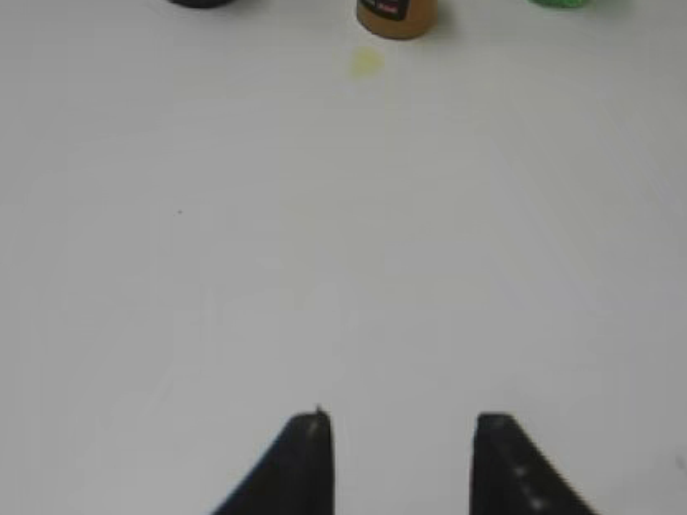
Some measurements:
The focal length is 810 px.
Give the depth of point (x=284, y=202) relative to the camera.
About 43.7 cm.

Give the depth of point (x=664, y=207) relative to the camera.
About 44.9 cm.

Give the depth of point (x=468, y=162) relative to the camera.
About 46.4 cm.

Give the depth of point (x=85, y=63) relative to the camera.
About 49.5 cm.

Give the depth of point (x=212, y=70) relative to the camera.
About 49.9 cm.

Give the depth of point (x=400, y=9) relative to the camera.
About 50.6 cm.

